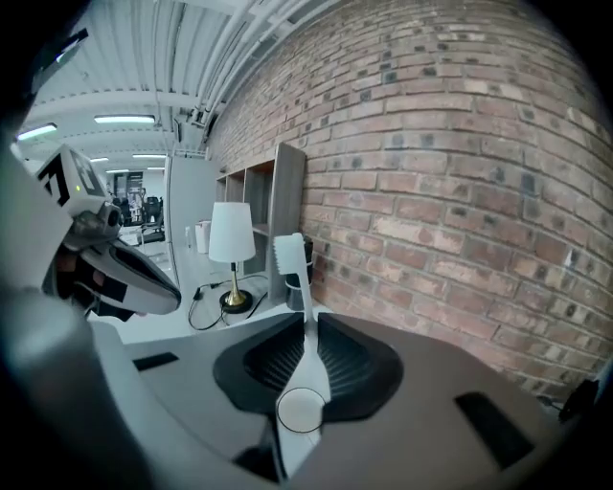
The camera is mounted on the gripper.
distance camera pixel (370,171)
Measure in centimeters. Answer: 36.2 cm
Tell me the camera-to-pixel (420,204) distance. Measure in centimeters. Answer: 28.9 cm
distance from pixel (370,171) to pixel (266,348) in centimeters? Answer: 43.2 cm
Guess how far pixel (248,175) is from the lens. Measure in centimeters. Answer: 59.4 cm
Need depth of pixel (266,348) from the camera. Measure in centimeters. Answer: 6.1 cm
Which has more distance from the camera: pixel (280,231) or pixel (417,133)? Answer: pixel (280,231)
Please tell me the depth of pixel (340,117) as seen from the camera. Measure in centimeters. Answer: 38.9 cm
